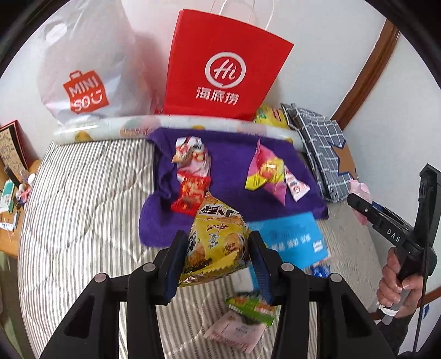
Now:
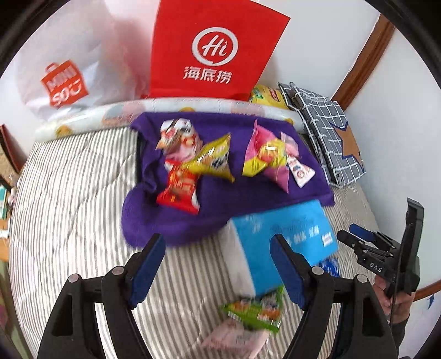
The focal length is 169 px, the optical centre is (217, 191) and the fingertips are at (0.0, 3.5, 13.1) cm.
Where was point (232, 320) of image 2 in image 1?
[232, 313]
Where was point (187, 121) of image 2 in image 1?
[198, 139]
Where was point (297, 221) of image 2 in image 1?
[290, 229]
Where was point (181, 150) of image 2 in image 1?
[192, 164]
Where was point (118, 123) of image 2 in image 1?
[135, 135]
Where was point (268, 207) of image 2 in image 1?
[267, 217]
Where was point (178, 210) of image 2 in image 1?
[188, 216]
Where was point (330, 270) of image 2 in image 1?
[322, 275]
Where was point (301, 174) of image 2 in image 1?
[297, 189]
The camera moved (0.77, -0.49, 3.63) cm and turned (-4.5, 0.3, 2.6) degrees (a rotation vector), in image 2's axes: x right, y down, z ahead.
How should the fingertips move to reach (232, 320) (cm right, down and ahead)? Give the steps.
Match in image 1: (232, 313)
Lens distortion: too large to triangulate
Depth ≈ 14.8 cm
Right of the camera ≈ 1.7 cm
Down from the camera ≈ 14.4 cm
From the fingertips = (right, down, depth) − fingertips = (1.7, 14.4, 14.8) − (0.0, 3.5, 13.1) = (1.7, 10.9, 1.7) cm
Between the fingers? no
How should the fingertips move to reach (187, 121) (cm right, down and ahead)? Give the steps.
Match in image 1: (198, 139)
Lens distortion: small
Corrected for the turn = (198, 139) rotated by (4.5, -0.3, -2.6) degrees = (194, 125)
Disparity in x = 194 − 187 = 7 px, too small to triangulate
Depth ≈ 22.0 cm
Right of the camera ≈ -4.3 cm
Down from the camera ≈ -9.8 cm
From the fingertips = (right, down, depth) − fingertips = (-4.3, -9.8, 22.0) − (0.0, 3.5, 13.1) = (-4.3, -13.3, 8.9) cm
Between the fingers? no
